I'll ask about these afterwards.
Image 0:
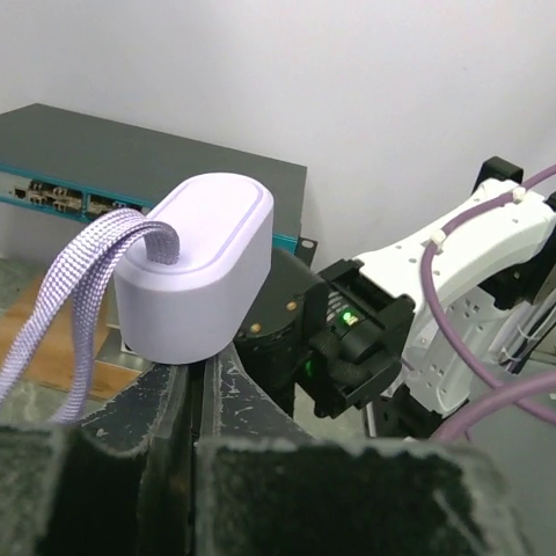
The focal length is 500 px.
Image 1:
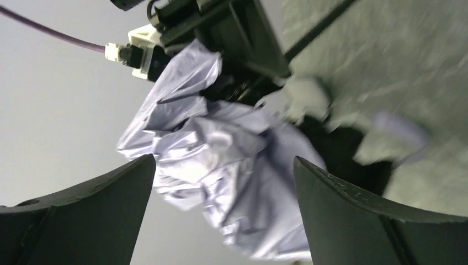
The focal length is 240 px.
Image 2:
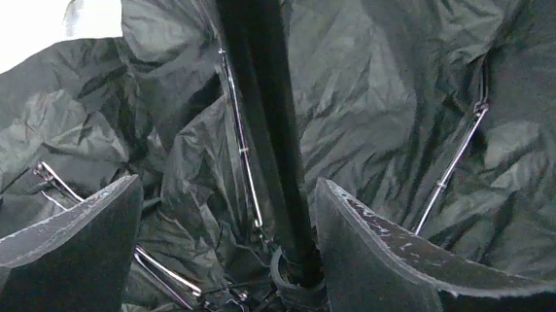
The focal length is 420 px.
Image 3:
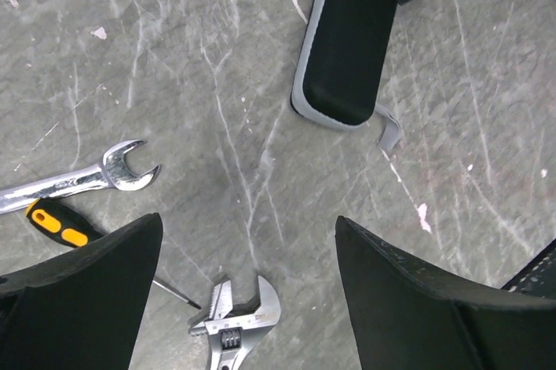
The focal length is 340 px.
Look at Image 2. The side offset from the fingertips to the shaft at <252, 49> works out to 0.008m right.
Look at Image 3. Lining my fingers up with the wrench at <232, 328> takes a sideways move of 0.019m left.
